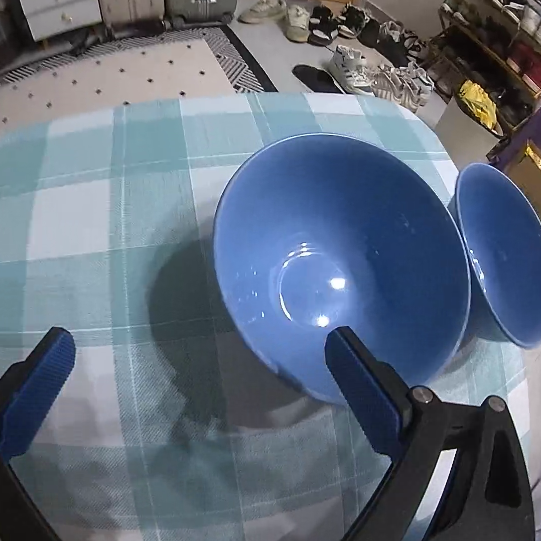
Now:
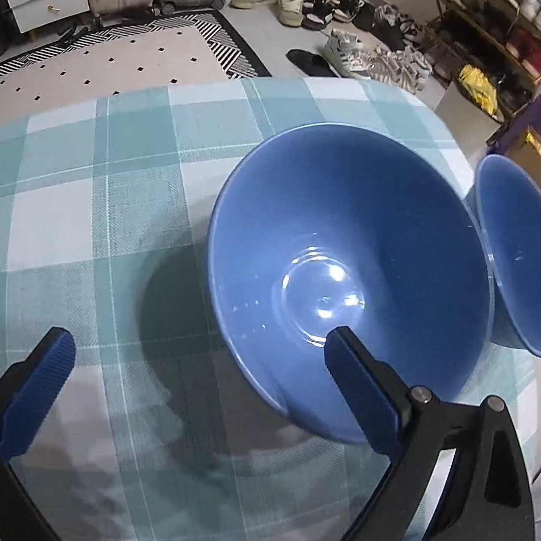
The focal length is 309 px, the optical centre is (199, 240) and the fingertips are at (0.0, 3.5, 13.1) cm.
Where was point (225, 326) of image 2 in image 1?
[229, 313]
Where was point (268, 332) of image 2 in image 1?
[266, 320]
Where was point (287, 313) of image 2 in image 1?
[283, 303]
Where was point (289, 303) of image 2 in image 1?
[285, 294]
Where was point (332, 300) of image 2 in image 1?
[324, 292]
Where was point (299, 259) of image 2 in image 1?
[294, 253]
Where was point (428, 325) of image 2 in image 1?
[413, 317]
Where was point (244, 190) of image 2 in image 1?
[245, 193]
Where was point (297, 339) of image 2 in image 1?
[293, 326]
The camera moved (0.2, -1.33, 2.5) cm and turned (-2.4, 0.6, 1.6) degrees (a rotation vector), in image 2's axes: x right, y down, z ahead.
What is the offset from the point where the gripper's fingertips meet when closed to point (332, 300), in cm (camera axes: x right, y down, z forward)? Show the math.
Same point in image 1: (324, 292)
Lens distortion: large, but it has little effect on this depth
With the camera's turn undone = (324, 292) rotated by (2.4, -0.6, -1.6) degrees = (321, 275)
Disparity in y = 275 - 300 = -25 px
Pixels from centre = 275 - 240 = 35 px
Depth = (focal length * move down - pixels from centre * move ahead) / disparity = (309 * (-1.33) - 35 * 2.5) / (-25) = (-410.97 - 87.5) / (-25) = -498.47 / (-25) = 19.9 cm
Right of the camera ~ 9.3 cm
Down from the camera ~ 4.2 cm
From the fingertips = (right, down, depth) - fingertips = (9.3, 4.2, 19.9) - (0.0, 3.5, 13.1) = (9.3, 0.7, 6.8) cm
Is that point where the fingertips would close? no
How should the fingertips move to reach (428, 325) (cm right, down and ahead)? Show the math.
Same point in image 1: (413, 317)
Lens distortion: too large to triangulate
Depth by eye ~ 15.2 cm
Right of the camera ~ 14.6 cm
Down from the camera ~ 5.4 cm
From the fingertips = (right, down, depth) - fingertips = (14.6, 5.4, 15.2) - (0.0, 3.5, 13.1) = (14.6, 1.9, 2.1) cm
Is that point where the fingertips would close? no
